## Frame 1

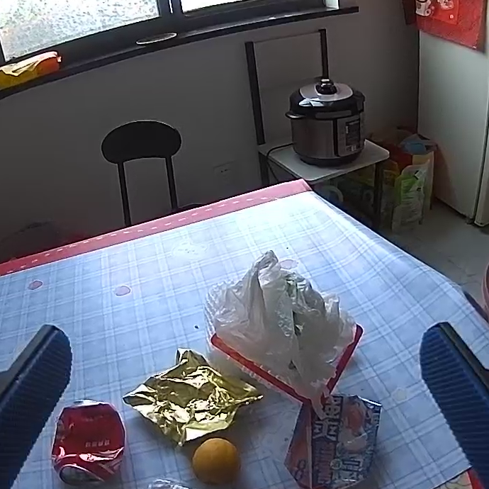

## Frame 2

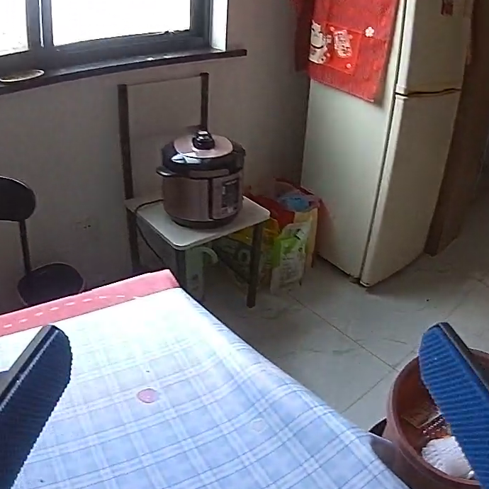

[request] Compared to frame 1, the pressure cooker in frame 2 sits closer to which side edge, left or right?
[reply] left
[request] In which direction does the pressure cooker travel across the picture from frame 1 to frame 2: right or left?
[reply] left
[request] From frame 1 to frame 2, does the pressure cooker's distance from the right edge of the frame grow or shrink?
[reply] grow
